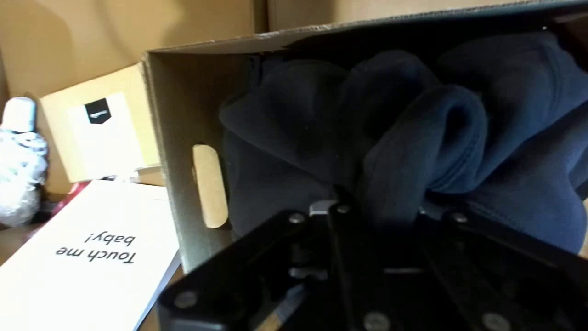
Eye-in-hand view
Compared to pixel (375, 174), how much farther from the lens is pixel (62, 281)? 32.7 cm.
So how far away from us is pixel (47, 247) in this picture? 50.5 cm.
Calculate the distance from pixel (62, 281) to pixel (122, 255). 7.7 cm.
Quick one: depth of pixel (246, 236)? 11.2 cm.
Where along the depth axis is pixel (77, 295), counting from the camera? 43.8 cm.
